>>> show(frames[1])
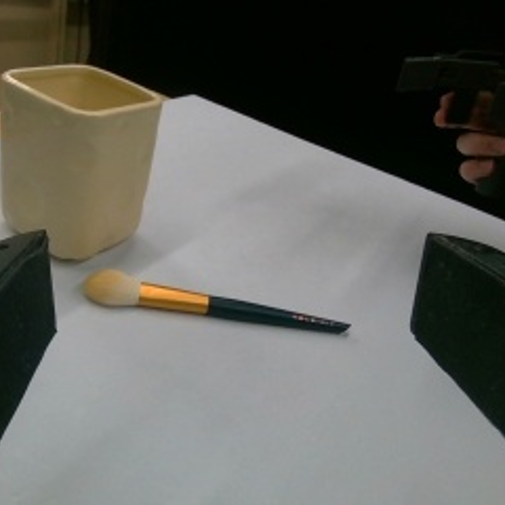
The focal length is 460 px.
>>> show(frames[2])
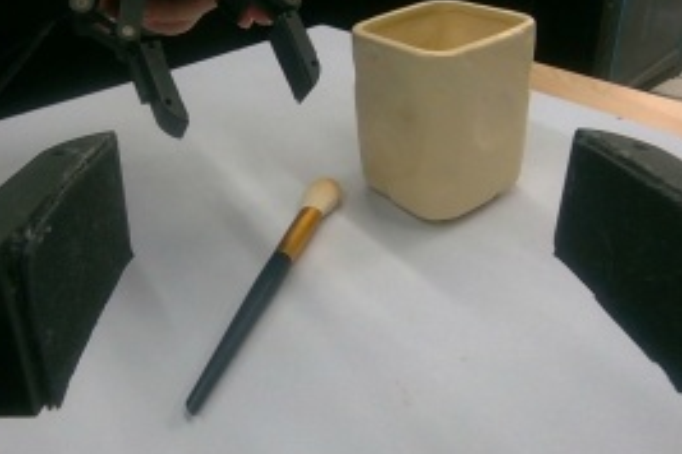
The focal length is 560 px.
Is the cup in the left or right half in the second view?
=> right
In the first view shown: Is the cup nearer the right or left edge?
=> left
